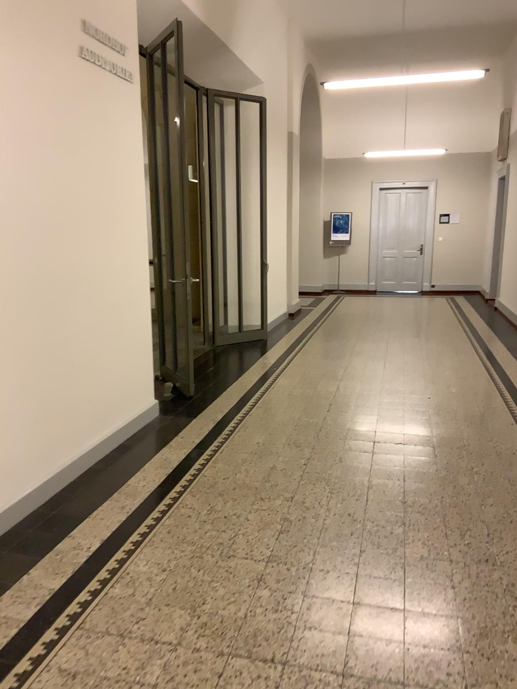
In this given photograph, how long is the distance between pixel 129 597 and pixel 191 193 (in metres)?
3.44

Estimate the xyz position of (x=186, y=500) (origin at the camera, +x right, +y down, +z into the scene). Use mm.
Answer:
(-395, 902, 3172)

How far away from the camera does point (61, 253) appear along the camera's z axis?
329 centimetres

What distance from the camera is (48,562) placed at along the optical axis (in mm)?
2574

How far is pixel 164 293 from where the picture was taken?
15.1ft

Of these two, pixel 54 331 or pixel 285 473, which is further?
pixel 285 473

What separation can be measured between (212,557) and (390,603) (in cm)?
80

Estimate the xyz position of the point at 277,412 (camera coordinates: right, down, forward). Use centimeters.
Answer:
(16, 60, 461)

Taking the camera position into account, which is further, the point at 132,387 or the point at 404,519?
the point at 132,387

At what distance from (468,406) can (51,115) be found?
3689 millimetres

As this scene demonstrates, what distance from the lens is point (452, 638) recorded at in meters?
2.11

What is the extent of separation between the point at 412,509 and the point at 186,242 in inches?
113

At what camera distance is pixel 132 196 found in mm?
4184

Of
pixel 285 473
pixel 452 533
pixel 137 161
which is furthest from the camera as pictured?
pixel 137 161

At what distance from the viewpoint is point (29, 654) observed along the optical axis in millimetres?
2033

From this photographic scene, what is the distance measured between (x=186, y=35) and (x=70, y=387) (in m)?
3.01

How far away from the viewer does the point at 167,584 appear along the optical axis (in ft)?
7.95

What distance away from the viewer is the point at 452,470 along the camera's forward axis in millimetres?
3520

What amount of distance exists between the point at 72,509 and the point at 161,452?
34.2 inches

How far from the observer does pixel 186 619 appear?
2205 millimetres

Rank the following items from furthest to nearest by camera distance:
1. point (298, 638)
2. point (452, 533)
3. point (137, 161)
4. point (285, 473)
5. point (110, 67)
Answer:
point (137, 161), point (110, 67), point (285, 473), point (452, 533), point (298, 638)

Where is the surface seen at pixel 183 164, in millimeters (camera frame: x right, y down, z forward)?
(-610, -1419, 4727)

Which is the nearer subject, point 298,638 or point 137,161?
point 298,638
